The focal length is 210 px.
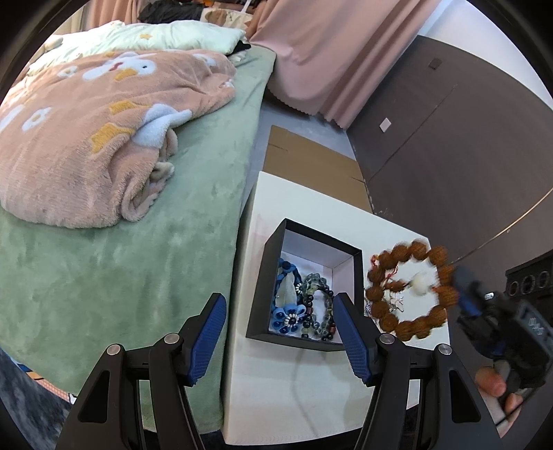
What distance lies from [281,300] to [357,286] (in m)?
0.083

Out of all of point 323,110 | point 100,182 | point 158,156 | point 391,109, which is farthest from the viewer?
point 323,110

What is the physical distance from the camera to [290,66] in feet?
3.335

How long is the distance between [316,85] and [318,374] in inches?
58.74

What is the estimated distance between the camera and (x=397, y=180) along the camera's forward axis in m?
0.960

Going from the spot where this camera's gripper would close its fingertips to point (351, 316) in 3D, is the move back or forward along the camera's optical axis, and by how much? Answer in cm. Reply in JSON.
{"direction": "back", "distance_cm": 4.2}

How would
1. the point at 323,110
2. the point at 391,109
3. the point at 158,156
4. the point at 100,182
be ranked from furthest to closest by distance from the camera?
1. the point at 323,110
2. the point at 391,109
3. the point at 158,156
4. the point at 100,182

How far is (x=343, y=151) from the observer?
1.353 m

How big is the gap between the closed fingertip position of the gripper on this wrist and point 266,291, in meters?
0.053

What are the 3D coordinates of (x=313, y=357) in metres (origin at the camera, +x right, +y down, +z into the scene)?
(0.039, 0.128, 0.207)

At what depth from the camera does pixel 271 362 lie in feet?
0.619

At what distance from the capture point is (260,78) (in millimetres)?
547

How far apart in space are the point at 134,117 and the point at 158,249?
0.164 meters

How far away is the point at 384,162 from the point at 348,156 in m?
0.326

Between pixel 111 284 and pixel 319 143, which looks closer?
pixel 111 284

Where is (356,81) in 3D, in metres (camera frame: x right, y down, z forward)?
(0.542, -1.092, 1.091)

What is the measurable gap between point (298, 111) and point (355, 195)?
85.0cm

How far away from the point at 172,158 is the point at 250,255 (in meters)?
0.182

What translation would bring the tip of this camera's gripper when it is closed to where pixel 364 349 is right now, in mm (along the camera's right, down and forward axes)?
(33, 7, -61)

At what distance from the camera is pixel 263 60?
2.271 feet

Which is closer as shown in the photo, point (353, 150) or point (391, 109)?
point (391, 109)

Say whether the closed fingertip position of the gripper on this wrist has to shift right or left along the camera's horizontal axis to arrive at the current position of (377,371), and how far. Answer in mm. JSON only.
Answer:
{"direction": "right", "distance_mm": 36}

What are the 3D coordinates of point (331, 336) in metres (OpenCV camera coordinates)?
(0.061, 0.108, 0.219)

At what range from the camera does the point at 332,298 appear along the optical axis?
0.242 metres

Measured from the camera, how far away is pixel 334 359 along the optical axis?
0.215 meters

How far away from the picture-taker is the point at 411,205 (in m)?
0.856
